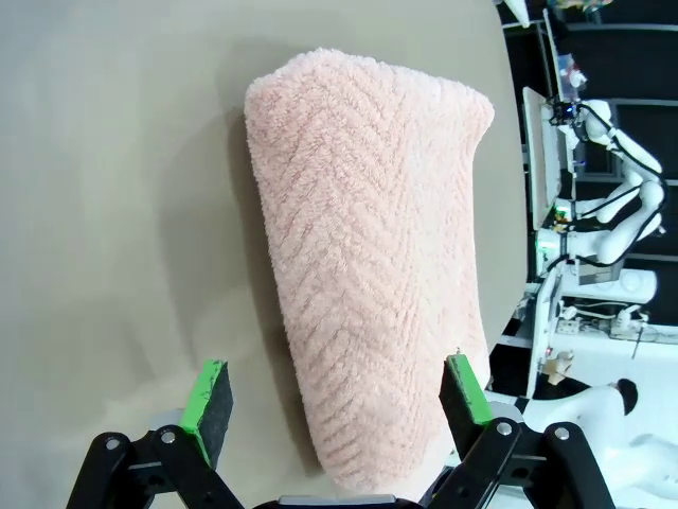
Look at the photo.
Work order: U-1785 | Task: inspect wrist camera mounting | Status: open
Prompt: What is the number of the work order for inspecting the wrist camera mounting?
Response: The work order number is U-1785.

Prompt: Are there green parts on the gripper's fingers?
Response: Yes, both of the gripper's fingers have green parts.

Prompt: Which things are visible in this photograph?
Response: A folded fluffy cloth on a plain surface, a pair of gripper fingers, and white robotic arms in the background are visible.

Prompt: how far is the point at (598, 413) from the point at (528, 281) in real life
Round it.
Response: Roughly 41 inches.

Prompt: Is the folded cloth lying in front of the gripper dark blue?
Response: No, the folded cloth is pale pink.

